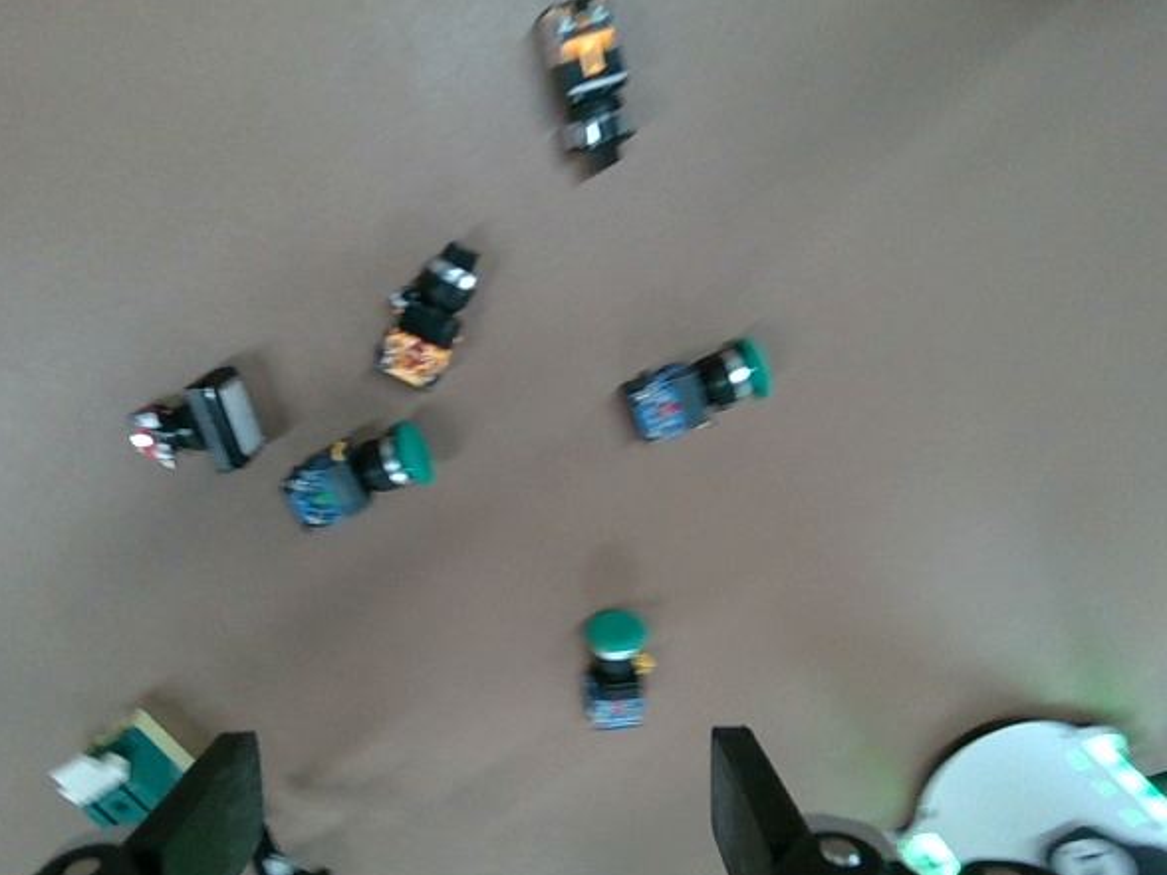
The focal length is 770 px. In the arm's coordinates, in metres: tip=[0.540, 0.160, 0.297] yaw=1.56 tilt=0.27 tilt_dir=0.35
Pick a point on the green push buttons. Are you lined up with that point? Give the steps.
Green push buttons: pixel (691, 393)
Spot straight below the gripper: (459, 379)
Error right in the image ≈ 0.130 m
Error up in the image ≈ -0.008 m
Image right, in the arm's axes = (cos(yaw), sin(yaw)) = (cos(1.56), sin(1.56)) = (0.011, 1.000)
Image up, in the arm's axes = (-sin(yaw), cos(yaw)) = (-1.000, 0.011)
Move = error right × image right + error up × image up = 0.130 × (0.011, 1.000) + (-0.008) × (-1.000, 0.011) = (0.009, 0.130) m
Target = tip + move = (0.540, 0.160) + (0.009, 0.130) = (0.549, 0.290) m
Length of the move = √(0.009² + 0.130²) = 0.130 m
Lined up (within 0.02 m)? 0.130 ≥ 0.02, so no
